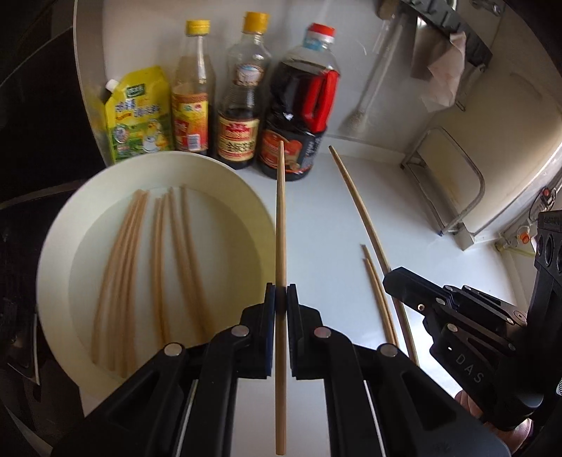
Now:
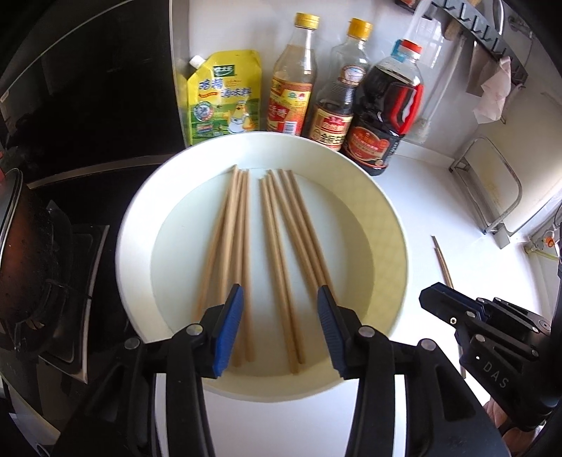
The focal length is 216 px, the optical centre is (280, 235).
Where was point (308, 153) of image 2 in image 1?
[195, 168]
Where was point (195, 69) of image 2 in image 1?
[111, 93]
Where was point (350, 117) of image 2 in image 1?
[253, 121]
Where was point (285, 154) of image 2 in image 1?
[176, 172]
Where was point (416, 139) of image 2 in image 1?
[353, 136]
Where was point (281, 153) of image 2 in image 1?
[172, 171]
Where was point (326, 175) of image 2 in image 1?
[219, 189]
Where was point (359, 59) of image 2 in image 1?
[256, 56]
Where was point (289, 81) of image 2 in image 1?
[184, 94]
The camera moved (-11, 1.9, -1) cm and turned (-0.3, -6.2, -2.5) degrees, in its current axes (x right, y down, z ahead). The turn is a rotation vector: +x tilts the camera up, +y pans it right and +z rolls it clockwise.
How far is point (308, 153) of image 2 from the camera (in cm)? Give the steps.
Match in image 1: (195, 168)
Lens distortion: too large to triangulate
Estimated depth ≈ 27.2 cm
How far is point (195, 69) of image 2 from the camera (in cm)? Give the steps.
Match in image 1: (111, 93)
Lens distortion: too large to triangulate
Estimated depth ≈ 25.7 cm
